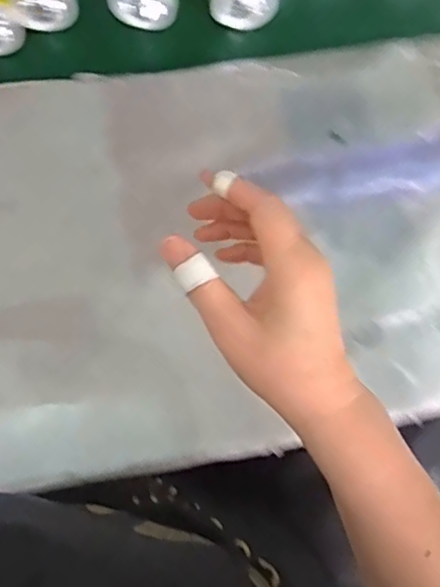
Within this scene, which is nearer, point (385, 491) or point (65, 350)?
point (385, 491)

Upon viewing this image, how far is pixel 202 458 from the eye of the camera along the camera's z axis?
0.422m

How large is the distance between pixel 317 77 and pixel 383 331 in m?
0.234

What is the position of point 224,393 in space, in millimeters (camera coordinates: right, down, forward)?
(3, 72, 417)

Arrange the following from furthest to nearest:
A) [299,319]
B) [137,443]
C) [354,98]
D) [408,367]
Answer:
[354,98] → [408,367] → [137,443] → [299,319]

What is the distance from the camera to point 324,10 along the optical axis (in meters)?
0.572

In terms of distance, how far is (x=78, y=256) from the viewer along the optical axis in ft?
1.474

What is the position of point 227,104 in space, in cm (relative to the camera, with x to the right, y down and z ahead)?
(0.6, -16.7, 47.8)

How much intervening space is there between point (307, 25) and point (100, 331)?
396 millimetres

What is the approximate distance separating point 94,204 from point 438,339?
0.298 m

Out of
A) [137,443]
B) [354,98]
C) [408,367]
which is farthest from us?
[354,98]

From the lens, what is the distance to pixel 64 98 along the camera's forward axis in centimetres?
47.7

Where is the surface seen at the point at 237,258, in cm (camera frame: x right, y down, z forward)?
(1.1, -2.4, 36.4)

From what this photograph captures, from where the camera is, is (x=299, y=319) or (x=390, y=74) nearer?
(x=299, y=319)

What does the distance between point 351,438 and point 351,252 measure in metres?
0.207

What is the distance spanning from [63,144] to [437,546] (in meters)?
0.392

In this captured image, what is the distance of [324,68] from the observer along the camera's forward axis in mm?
505

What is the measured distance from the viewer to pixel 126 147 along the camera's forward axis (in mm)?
469

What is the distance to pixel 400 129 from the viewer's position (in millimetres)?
482

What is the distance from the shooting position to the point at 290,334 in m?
0.285

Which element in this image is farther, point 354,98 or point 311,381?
point 354,98

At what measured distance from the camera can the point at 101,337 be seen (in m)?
0.425
